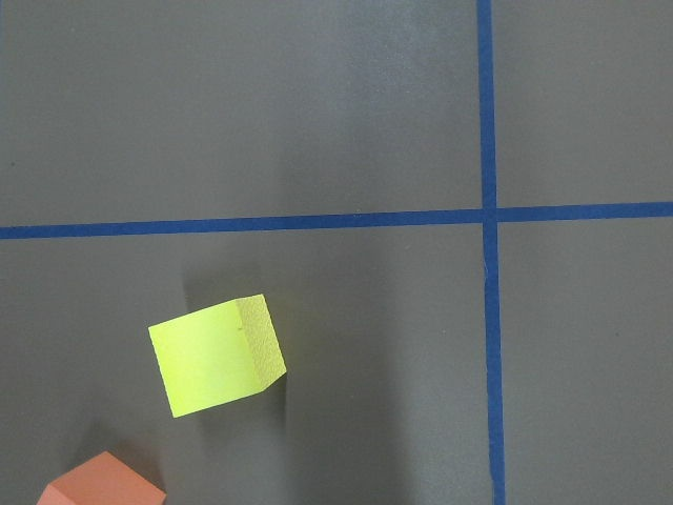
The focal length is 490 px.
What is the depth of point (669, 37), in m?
0.323
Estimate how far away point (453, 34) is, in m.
0.344
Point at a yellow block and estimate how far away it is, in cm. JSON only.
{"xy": [218, 352], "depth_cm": 30.1}
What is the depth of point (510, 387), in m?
0.336
